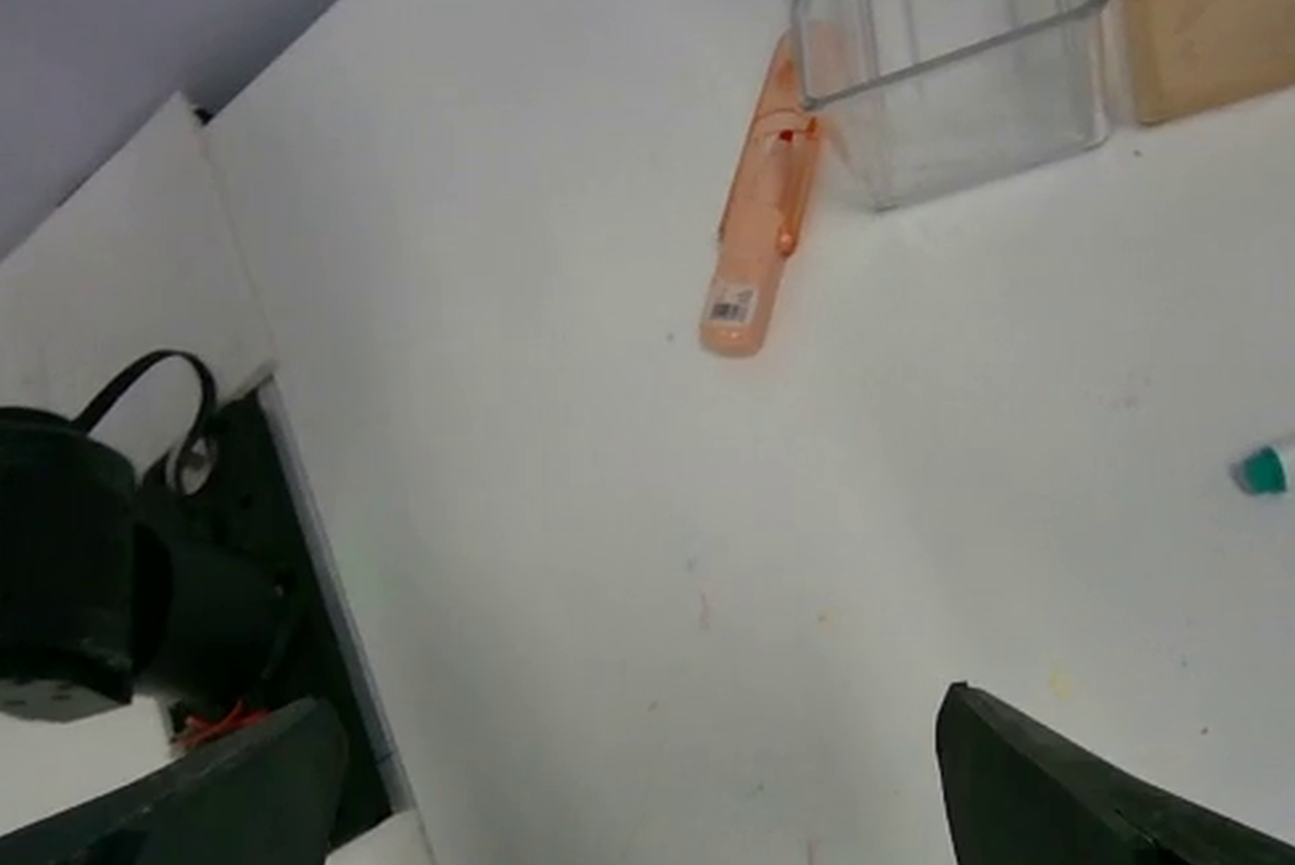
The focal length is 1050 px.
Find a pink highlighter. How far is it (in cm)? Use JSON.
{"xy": [759, 231], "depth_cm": 34.3}
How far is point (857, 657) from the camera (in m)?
0.312
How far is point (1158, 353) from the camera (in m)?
0.289
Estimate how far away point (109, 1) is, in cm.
46.8
